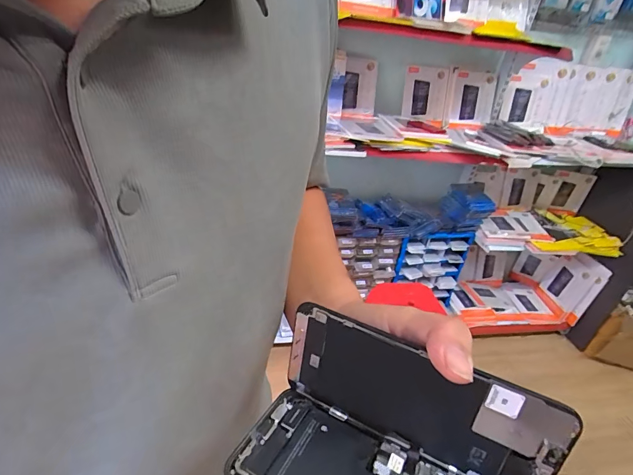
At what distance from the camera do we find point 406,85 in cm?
156.8

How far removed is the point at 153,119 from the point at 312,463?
0.678ft

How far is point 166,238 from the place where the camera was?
19.2 centimetres

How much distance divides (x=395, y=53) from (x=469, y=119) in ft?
1.41

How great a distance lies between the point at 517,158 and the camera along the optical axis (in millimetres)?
1405

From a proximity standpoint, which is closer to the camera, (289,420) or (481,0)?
(289,420)

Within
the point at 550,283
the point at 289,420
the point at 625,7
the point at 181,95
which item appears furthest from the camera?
the point at 550,283

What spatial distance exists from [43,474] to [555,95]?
80.27 inches

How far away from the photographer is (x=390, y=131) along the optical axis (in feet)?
4.47

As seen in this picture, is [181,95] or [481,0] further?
[481,0]

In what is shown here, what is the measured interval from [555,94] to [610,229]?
2.225 ft

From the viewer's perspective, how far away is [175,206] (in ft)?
0.63

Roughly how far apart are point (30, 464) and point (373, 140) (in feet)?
4.02

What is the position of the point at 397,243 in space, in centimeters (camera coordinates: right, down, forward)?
(36.5, 2.8, 164.0)

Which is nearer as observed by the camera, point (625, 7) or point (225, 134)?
point (225, 134)

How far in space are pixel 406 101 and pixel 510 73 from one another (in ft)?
1.51

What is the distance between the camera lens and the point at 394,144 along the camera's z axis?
1293 mm

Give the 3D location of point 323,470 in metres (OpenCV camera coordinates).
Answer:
(0.004, 0.134, 0.210)

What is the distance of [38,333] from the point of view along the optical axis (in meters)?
0.17

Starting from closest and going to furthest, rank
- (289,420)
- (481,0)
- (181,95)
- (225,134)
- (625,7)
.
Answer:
(181,95)
(225,134)
(289,420)
(481,0)
(625,7)

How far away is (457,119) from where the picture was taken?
5.131ft

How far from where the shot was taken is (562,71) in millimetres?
1647

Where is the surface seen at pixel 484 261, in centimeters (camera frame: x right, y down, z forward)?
(96.1, 14.0, 209.3)
